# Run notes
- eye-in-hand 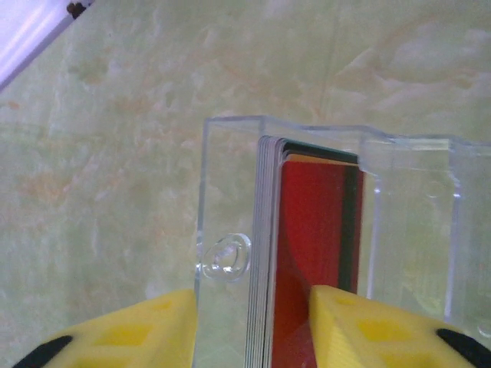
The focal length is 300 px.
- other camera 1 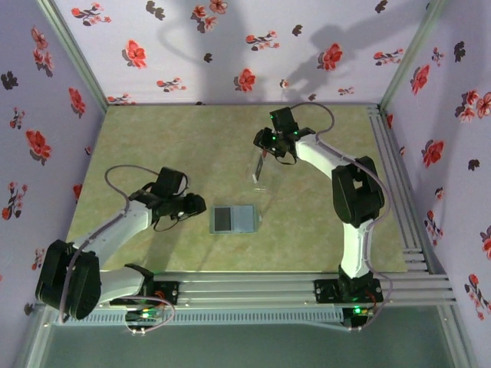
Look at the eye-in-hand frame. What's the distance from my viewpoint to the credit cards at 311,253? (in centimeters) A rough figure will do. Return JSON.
{"value_cm": 9}

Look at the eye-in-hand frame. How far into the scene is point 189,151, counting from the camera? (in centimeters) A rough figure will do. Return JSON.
{"value_cm": 24}

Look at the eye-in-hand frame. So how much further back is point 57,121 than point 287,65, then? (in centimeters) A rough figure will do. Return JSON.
{"value_cm": 17}

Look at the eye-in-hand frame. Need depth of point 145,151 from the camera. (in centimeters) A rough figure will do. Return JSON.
{"value_cm": 27}

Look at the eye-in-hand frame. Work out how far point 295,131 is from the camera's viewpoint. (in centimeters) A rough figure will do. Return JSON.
{"value_cm": 19}

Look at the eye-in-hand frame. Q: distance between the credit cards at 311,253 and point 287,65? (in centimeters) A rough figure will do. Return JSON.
{"value_cm": 14}

